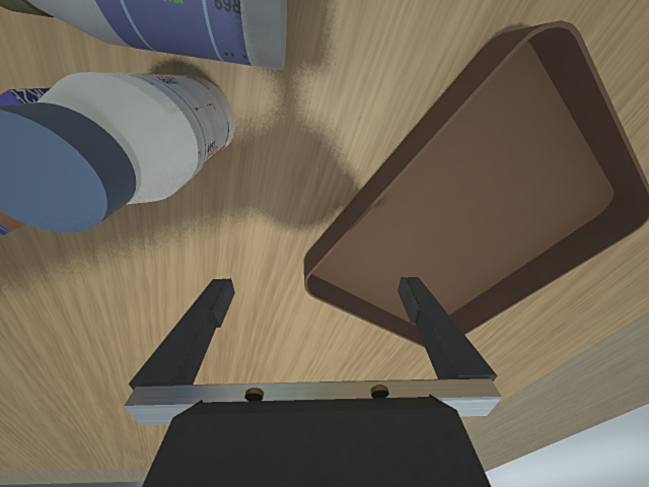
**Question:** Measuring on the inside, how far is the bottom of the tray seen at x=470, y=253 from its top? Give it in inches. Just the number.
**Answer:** 1

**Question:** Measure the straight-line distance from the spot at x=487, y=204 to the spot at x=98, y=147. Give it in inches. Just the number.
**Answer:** 9

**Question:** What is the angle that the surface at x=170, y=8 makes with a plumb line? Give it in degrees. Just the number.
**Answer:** 68

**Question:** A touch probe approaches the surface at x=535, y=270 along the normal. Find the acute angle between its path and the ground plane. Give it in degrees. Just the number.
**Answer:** 0

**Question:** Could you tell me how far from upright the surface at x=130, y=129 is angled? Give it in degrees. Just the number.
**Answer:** 21

